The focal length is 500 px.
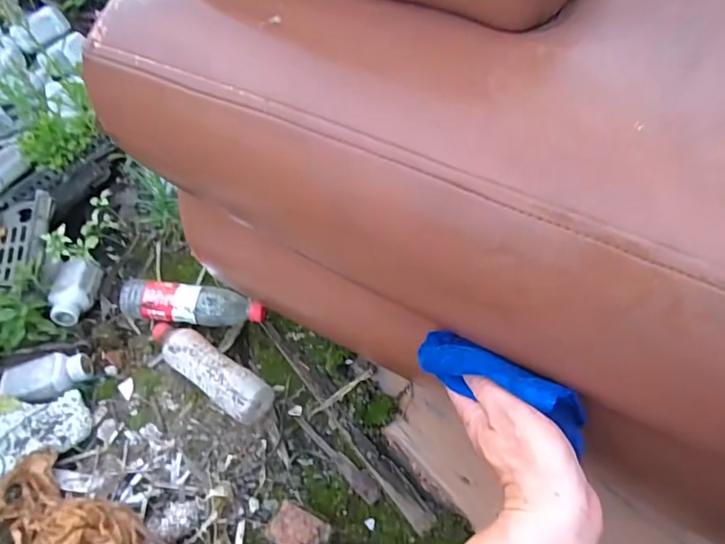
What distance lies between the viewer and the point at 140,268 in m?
0.926

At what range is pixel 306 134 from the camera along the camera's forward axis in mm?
325

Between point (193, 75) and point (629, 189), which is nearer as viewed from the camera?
point (629, 189)

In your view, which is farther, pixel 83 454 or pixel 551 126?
pixel 83 454

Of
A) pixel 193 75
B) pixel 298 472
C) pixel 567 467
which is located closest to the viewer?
pixel 567 467

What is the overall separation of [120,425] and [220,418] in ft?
0.485

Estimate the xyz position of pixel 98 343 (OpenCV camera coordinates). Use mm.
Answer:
(-435, 118, 830)

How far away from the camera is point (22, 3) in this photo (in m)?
1.033

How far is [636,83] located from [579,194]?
0.078 meters

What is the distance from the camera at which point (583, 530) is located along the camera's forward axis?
0.296 meters

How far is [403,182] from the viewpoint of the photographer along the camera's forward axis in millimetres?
318

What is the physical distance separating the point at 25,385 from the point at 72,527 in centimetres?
24.4

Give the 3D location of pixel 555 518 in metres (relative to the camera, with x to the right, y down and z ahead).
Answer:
(0.113, 0.144, 0.295)

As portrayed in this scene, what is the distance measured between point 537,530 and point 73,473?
66.8cm

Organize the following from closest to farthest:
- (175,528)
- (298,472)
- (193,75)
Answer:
(193,75) < (175,528) < (298,472)

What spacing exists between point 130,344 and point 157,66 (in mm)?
590

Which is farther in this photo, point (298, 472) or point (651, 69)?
point (298, 472)

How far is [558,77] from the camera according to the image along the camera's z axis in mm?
295

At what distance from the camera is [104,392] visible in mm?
801

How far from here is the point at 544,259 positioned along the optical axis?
29.2cm

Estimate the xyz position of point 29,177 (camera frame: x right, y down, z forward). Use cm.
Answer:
(-61.7, -17.4, 93.2)

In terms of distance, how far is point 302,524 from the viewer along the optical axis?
65.4 cm

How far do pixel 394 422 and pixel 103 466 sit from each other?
1.368 ft
